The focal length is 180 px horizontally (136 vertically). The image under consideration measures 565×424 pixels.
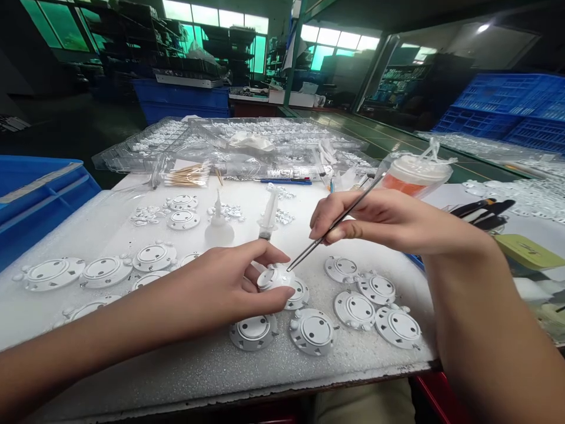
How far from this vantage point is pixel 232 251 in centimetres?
14.4

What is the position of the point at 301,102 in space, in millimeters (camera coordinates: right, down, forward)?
(158, -1196, 1505)

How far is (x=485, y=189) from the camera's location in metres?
0.492

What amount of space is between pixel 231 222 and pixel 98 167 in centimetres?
31.0

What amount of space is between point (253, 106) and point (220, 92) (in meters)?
0.309

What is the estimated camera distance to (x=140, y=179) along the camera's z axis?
1.200 feet

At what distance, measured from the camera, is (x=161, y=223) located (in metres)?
0.256

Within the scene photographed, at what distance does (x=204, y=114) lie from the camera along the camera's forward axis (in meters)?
1.436

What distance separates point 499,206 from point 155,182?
1.720ft

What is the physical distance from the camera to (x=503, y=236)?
255 millimetres

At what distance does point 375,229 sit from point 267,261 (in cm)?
11.6

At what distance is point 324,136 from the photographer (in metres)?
0.641

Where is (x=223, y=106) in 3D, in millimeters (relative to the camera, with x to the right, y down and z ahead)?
(-462, -1095, 1399)

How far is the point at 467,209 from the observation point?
26.7 cm

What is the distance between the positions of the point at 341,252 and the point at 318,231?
15.4 centimetres

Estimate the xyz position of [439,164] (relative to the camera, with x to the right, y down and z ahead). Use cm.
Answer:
(23.1, -9.3, 28.1)

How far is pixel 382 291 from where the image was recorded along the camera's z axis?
21.3cm
